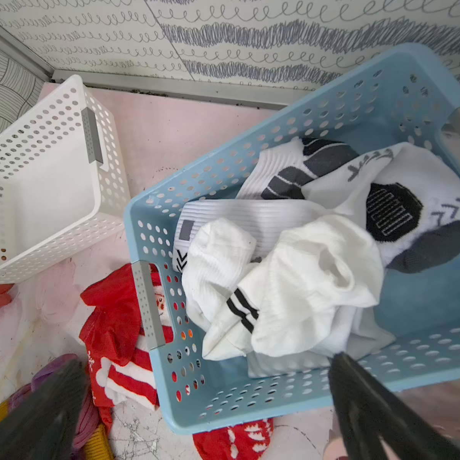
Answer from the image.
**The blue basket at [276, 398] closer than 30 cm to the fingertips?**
yes

